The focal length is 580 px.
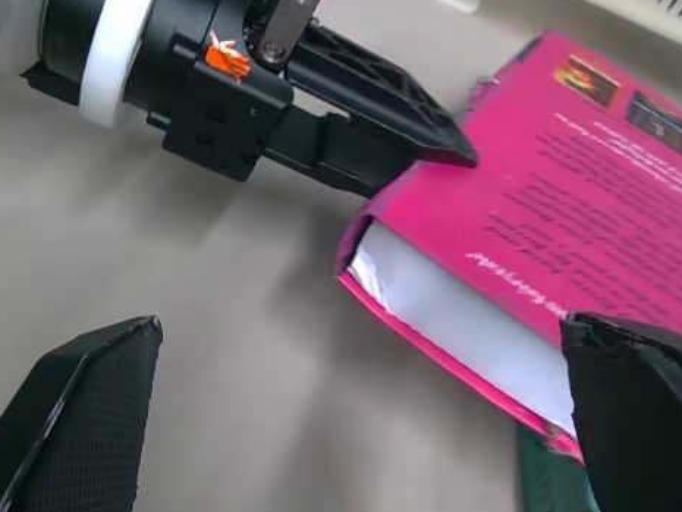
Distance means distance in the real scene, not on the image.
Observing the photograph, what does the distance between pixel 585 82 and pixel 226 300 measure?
0.206 meters

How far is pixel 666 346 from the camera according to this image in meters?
0.078

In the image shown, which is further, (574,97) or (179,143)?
(574,97)

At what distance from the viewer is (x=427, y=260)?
0.585 feet

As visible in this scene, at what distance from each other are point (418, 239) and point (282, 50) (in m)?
0.069

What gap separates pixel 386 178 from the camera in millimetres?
202

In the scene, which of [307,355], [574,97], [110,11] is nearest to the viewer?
[110,11]

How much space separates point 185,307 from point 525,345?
0.112m

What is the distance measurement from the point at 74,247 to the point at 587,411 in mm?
174

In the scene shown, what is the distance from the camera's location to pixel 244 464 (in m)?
0.169

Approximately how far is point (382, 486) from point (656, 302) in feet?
0.347

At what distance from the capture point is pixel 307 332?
0.210 metres

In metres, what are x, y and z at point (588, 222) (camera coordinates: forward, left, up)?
(0.210, -0.086, 0.012)

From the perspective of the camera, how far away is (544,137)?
0.790ft

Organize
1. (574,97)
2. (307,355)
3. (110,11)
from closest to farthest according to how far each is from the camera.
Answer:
1. (110,11)
2. (307,355)
3. (574,97)

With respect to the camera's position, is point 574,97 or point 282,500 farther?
point 574,97

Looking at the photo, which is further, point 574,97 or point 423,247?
point 574,97

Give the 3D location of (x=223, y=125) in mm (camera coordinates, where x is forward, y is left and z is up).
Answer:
(181, 37, 41)

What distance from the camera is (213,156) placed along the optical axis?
19.4 cm

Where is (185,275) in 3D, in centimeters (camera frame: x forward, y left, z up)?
(20.9, 5.7, -0.7)

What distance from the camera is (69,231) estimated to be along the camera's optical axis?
8.06 inches

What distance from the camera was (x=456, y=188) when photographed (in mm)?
200
